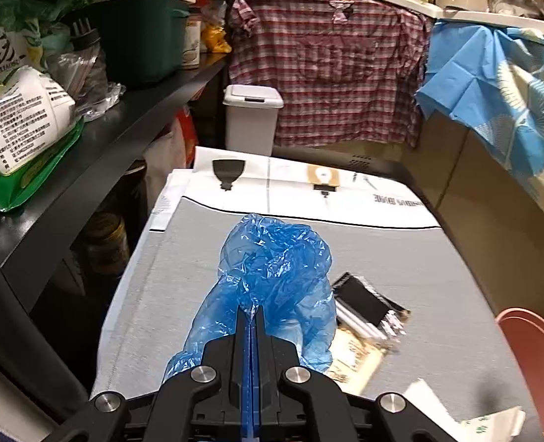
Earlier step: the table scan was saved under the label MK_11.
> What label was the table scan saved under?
The table scan was saved under the label MK_11.
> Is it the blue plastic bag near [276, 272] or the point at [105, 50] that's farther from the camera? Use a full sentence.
Looking at the blue plastic bag near [276, 272] and the point at [105, 50], the one further back is the point at [105, 50].
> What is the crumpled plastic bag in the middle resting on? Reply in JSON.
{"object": "plastic bag", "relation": "on", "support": "grey and white table"}
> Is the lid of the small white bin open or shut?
It is shut.
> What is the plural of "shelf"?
The plural of "shelf" is "shelves".
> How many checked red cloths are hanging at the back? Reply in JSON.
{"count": 1}
